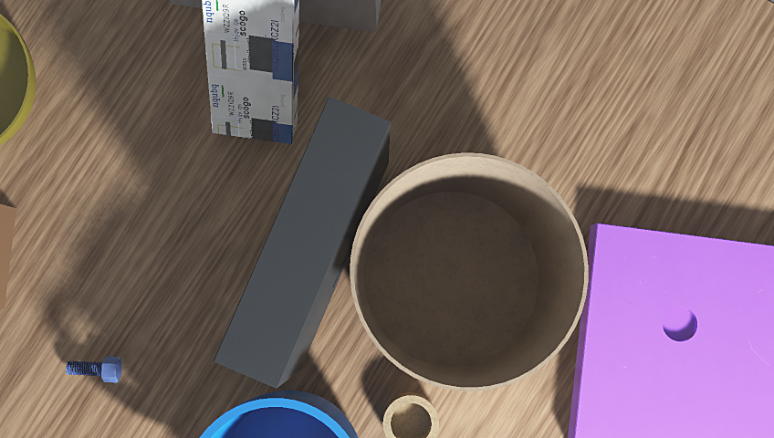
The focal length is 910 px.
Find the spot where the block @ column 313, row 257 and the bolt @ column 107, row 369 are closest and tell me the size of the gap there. 7.4 cm
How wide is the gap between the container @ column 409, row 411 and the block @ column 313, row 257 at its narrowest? 5.3 cm
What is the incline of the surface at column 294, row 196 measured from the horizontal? 0 deg
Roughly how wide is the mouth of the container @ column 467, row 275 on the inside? 10.5 cm
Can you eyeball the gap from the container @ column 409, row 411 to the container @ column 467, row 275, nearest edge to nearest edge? 1.6 cm
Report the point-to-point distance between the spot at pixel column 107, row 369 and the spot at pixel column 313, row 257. 17.2 cm
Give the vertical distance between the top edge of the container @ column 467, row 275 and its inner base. 10.7 cm
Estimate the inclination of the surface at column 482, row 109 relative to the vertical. 90 deg
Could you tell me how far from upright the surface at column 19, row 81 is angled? 90 deg
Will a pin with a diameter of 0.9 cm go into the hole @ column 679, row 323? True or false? true
